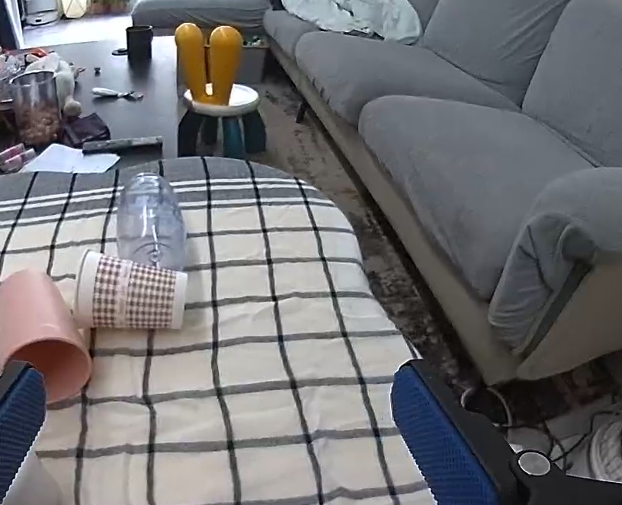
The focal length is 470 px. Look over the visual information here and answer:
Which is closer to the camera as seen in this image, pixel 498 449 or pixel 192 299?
pixel 498 449

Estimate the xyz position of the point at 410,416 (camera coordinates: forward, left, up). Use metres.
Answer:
(0.107, -0.025, -0.039)

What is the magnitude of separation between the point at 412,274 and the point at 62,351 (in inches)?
41.99

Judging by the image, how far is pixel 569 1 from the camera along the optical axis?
1244 mm

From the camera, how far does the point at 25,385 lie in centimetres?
8.9

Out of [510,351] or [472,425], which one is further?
[510,351]

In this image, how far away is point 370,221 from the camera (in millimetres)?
1465

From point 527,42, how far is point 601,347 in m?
1.107

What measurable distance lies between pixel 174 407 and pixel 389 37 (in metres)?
1.925

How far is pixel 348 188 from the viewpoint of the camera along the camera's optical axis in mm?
1608

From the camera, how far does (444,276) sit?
3.097ft

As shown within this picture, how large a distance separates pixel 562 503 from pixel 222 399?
32.2cm

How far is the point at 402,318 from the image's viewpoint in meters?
1.141

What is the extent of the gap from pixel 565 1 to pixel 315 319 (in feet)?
4.915

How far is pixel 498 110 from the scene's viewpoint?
1304 millimetres

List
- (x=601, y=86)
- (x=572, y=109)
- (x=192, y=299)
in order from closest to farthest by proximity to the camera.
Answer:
(x=192, y=299)
(x=601, y=86)
(x=572, y=109)

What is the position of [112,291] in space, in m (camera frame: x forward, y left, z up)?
(0.358, 0.160, -0.033)

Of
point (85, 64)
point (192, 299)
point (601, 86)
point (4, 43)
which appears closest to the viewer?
point (192, 299)

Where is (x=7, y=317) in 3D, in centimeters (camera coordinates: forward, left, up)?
(30.8, 23.3, -5.3)

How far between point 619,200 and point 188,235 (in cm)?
55.0

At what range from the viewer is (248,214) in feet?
1.823

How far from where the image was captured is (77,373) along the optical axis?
1.080ft

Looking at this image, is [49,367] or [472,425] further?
[49,367]
